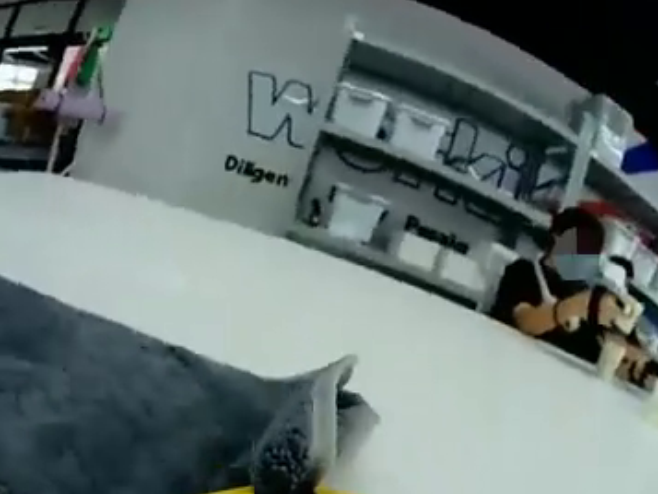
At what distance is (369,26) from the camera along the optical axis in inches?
98.85

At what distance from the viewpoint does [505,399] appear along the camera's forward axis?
38.8 cm

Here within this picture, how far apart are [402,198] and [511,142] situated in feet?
3.175

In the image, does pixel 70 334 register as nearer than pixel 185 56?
Yes

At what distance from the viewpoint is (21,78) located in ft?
9.545

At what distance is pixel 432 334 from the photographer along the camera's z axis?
1.825 ft

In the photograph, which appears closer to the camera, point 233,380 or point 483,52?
point 233,380

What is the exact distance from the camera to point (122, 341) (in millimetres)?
196

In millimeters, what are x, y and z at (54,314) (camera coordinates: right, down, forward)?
(-165, 35, 191)

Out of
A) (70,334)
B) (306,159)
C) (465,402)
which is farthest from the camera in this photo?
(306,159)

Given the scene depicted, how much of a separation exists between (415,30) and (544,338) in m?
2.397

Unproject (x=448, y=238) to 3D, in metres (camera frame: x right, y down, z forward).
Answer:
(0.845, -0.077, 2.675)

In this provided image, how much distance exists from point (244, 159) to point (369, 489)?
2.599 m

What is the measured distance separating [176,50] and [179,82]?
0.254 metres

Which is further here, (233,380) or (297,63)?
(297,63)

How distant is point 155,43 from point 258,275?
8.582ft

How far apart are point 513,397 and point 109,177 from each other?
2750 millimetres

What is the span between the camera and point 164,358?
7.78 inches

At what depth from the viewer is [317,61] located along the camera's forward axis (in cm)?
252.6

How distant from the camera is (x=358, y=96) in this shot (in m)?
1.970

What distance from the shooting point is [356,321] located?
474 millimetres

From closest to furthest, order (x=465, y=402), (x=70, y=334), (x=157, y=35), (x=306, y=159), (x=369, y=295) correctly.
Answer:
(x=70, y=334)
(x=465, y=402)
(x=369, y=295)
(x=306, y=159)
(x=157, y=35)

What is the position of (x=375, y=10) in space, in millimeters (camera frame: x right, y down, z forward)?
(390, -1760, 2492)
